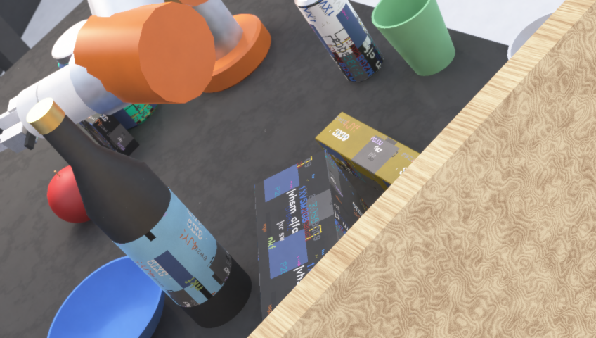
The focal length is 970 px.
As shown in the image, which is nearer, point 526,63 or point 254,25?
point 526,63

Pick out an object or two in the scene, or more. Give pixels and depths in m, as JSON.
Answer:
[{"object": "bottle", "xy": [148, 222], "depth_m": 0.930}]

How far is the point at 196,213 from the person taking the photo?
118.4 cm

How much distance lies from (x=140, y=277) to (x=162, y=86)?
28.0 cm

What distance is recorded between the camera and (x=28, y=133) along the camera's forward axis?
1.048 metres

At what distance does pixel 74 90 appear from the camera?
3.283 feet

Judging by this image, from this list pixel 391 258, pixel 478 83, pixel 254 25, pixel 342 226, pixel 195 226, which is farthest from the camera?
pixel 254 25

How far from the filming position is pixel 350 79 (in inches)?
46.73

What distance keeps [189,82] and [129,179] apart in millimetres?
119

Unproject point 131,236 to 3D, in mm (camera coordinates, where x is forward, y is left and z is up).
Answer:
(933, 160, -65)

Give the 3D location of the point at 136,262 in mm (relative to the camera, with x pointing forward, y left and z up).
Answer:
(968, 161, -93)

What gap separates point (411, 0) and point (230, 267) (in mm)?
376

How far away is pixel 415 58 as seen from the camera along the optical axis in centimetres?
110.4

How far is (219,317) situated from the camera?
101.5 cm

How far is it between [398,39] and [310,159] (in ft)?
0.665

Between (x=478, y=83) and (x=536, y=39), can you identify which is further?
(x=478, y=83)

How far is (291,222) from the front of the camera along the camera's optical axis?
0.919 meters

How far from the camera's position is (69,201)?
125.7cm
